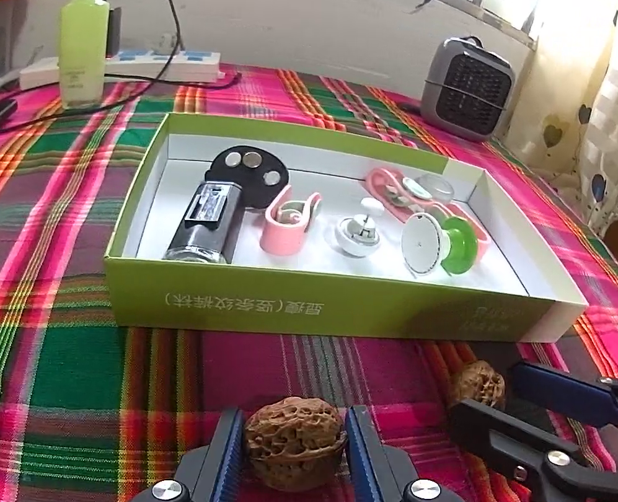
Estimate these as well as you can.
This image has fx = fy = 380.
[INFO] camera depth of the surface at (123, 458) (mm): 99
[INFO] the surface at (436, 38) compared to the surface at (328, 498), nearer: surface at (328, 498)
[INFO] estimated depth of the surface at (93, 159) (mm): 230
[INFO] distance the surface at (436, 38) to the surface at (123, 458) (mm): 761
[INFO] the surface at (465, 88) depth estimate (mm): 443
